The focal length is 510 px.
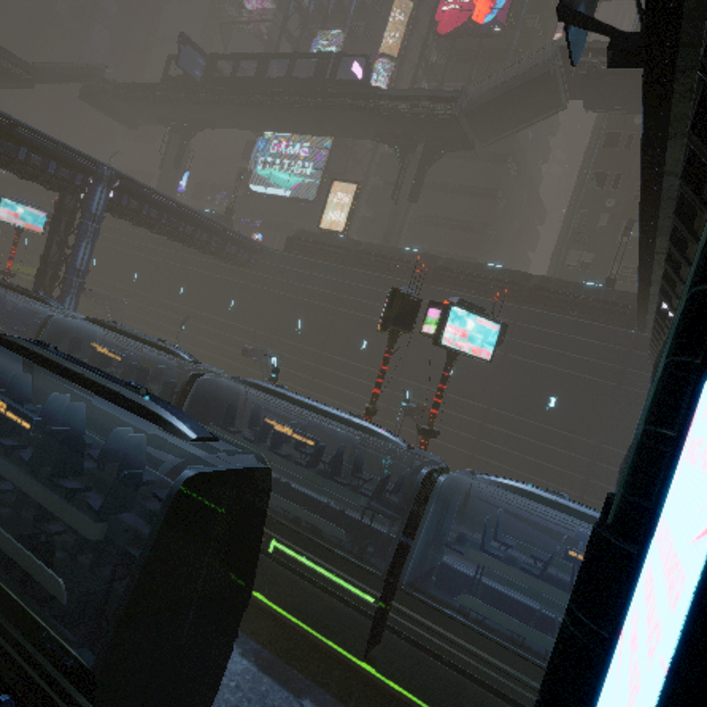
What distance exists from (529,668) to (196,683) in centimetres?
645

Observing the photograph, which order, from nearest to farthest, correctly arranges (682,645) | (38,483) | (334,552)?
(682,645), (38,483), (334,552)

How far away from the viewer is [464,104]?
1300 inches

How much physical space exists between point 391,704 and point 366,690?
0.70 metres

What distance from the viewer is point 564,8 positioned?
7748mm

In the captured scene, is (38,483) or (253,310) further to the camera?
(253,310)

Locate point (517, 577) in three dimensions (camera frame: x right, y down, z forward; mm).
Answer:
(3477, 4750, 10488)

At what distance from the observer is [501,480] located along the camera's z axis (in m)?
11.8

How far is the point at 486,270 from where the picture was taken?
3050 centimetres

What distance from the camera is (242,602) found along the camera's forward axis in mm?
8501

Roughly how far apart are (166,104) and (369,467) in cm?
3920

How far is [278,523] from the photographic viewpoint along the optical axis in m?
13.3

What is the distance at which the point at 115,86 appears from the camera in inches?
1998

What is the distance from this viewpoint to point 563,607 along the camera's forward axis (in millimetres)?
11932

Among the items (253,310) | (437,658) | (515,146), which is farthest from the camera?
(515,146)

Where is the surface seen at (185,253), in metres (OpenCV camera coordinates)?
(-13.81, -8.18, 42.74)

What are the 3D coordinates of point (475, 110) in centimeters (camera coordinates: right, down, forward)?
(795, -1562, 3308)

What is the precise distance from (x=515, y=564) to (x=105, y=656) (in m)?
9.06

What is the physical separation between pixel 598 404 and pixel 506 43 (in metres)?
31.4

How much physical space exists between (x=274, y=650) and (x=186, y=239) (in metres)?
26.5

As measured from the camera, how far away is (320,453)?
1394 cm

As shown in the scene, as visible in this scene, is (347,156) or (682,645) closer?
(682,645)
